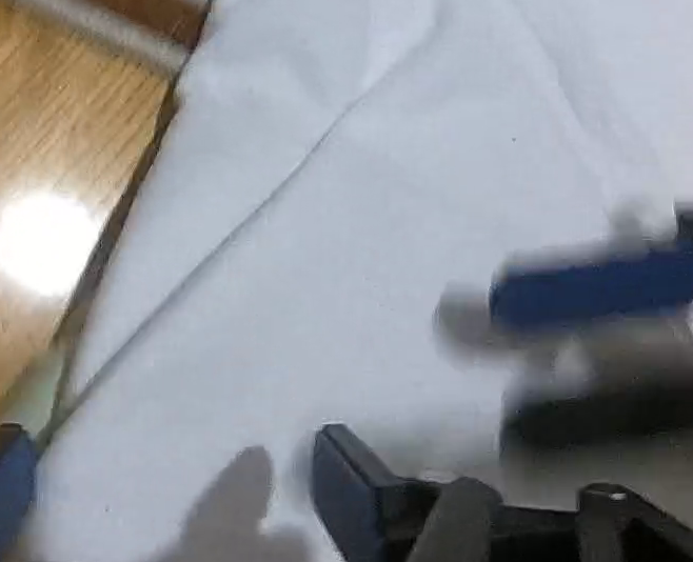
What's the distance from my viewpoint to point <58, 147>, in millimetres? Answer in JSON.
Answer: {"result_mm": 206}
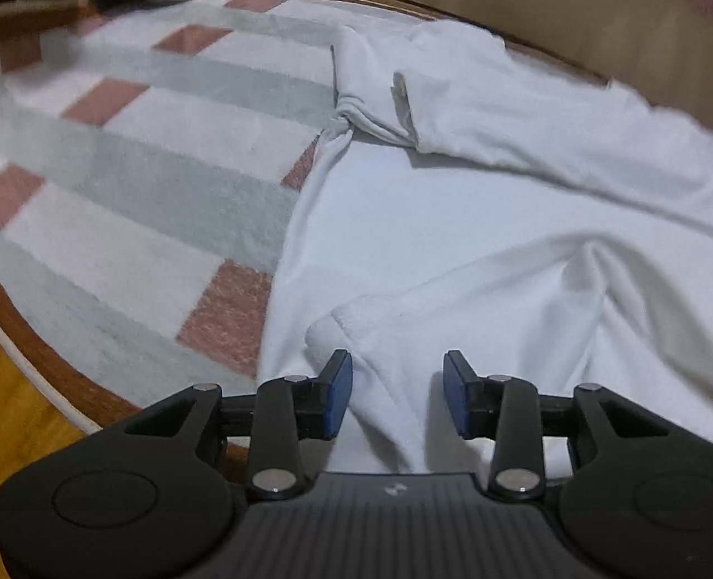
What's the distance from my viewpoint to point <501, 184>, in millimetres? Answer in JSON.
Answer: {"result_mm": 283}
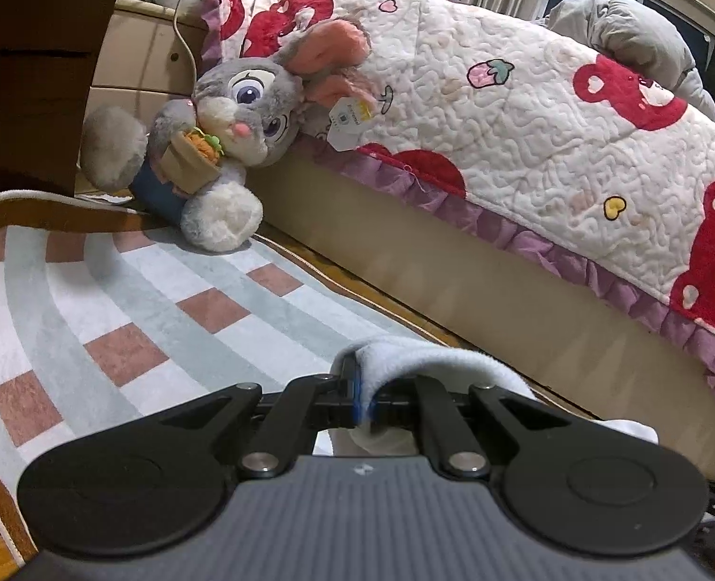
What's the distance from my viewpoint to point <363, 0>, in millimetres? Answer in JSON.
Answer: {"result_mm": 529}
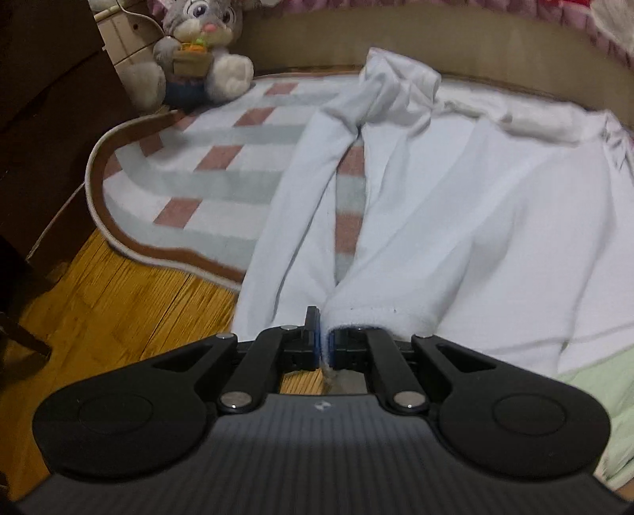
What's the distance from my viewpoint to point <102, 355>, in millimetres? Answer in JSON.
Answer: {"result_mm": 281}
